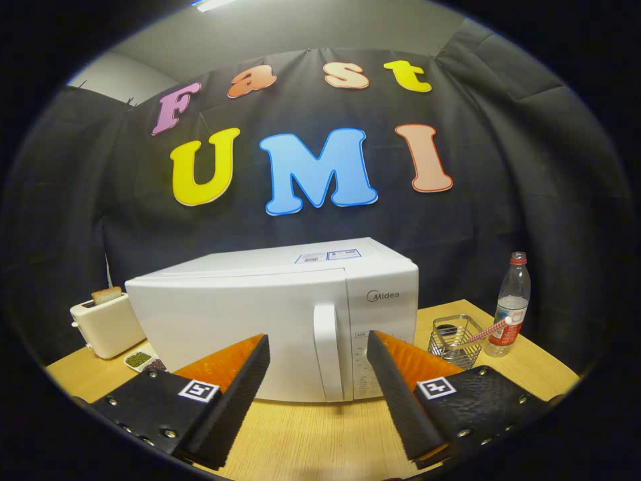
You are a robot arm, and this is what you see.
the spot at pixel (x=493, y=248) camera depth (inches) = 22.5
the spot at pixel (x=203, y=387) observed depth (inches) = 2.4
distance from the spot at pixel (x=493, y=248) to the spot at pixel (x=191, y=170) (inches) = 43.6
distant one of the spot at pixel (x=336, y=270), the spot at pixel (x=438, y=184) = spot at pixel (x=438, y=184)
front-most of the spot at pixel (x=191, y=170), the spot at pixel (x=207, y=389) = spot at pixel (x=207, y=389)
